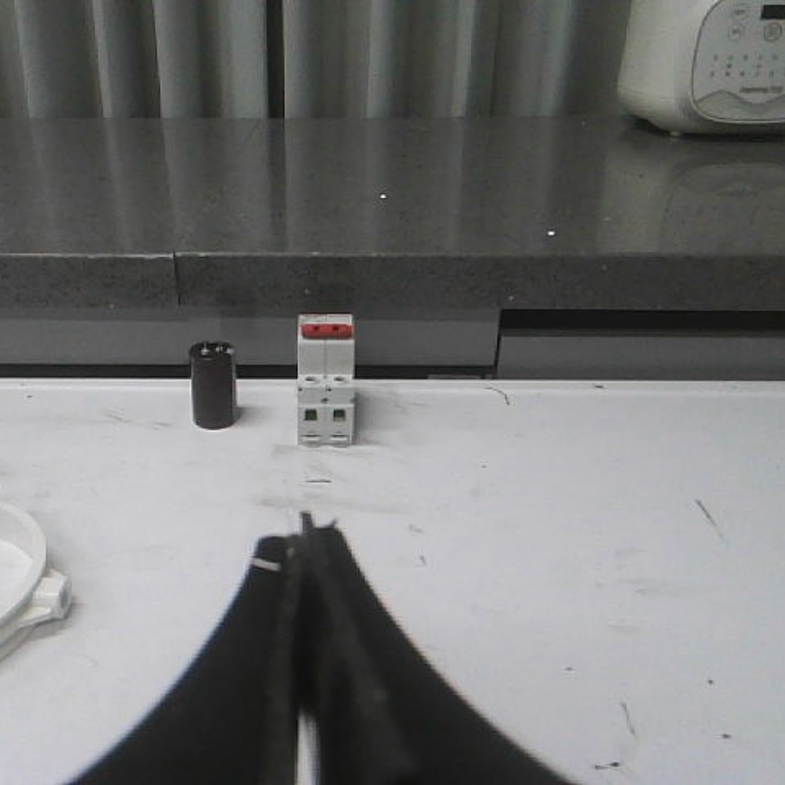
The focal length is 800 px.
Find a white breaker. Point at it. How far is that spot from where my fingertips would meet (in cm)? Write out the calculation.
Where the fingertips would meet: pixel (310, 594), depth ≈ 11.7 cm
White breaker: pixel (326, 381), depth ≈ 48.9 cm
Forward = object depth - fingertip depth = 48.9 - 11.7 = 37.2 cm
Right of the fingertips ≈ 1.9 cm
Down from the fingertips ≈ -2.7 cm
Distance = √(forward² + right² + down²) = √(37.2² + 1.9² + (-2.7)²) = 37.3 cm
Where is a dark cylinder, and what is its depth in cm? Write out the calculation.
Position in the image: (210, 385)
Opposite edges: (211, 340), (216, 428)
Apparent size = √((216 - 211)² + (428 - 340)²) = 88 px
Physical size ≈ 5.7 cm
Depth = focal length · physical size / apparent size = 800 · 5.7 / 88 = 51.8 cm
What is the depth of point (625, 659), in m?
0.344
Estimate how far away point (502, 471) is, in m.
0.475
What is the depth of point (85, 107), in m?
1.050
